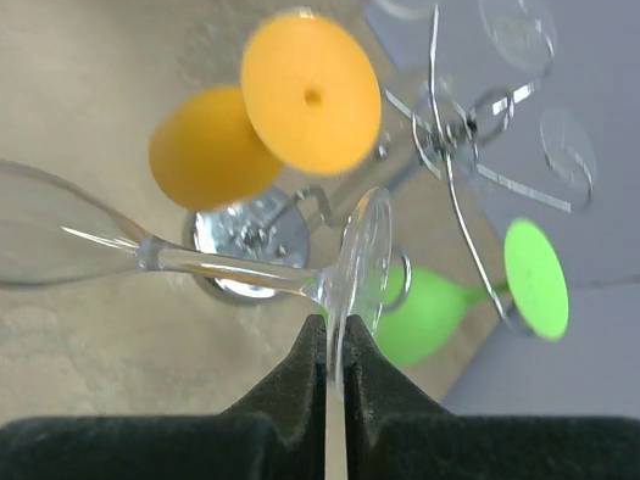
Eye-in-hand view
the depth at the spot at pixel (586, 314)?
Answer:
Roughly 69.9 cm
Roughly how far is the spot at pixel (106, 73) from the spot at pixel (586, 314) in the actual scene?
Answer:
Roughly 71.5 cm
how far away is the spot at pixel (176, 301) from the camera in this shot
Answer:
Roughly 50.7 cm
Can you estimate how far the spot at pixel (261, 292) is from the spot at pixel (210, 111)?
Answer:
Roughly 29.5 cm
